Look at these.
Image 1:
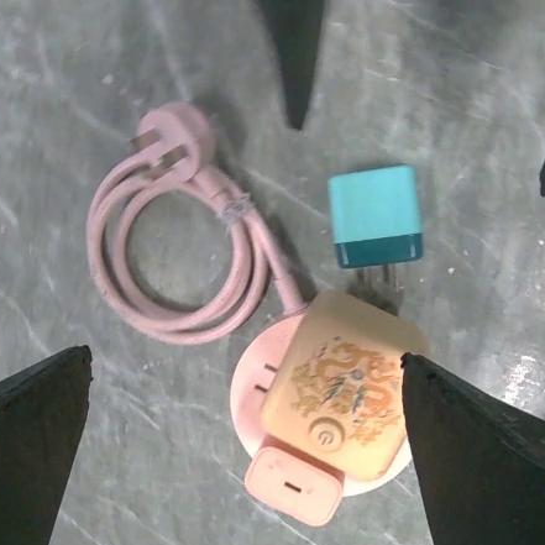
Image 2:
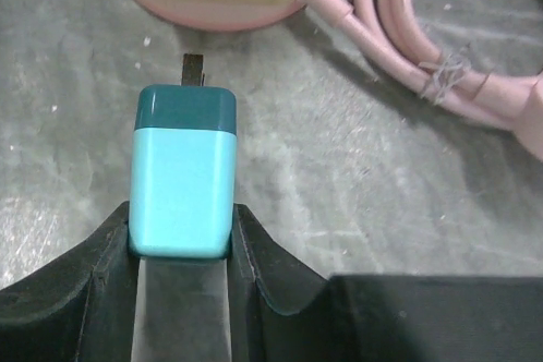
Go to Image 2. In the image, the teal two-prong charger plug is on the left.
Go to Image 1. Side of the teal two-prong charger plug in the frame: right.
